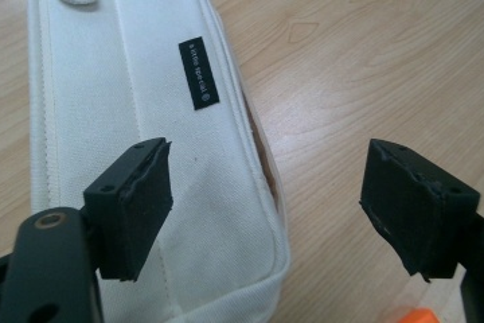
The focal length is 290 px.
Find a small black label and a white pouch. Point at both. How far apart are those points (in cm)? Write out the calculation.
Small black label: at (207, 90), depth ≈ 18.2 cm
White pouch: at (113, 98), depth ≈ 18.2 cm
Gap in the image plane ≈ 5.9 cm
Depth gap = 18.2 - 18.2 = 0.0 cm
Distance = √(gap in the image plane² + depth gap²) = √(5.9² + 0.0²) = 5.9 cm
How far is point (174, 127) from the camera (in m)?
0.175
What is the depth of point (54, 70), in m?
0.184
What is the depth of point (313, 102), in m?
0.194
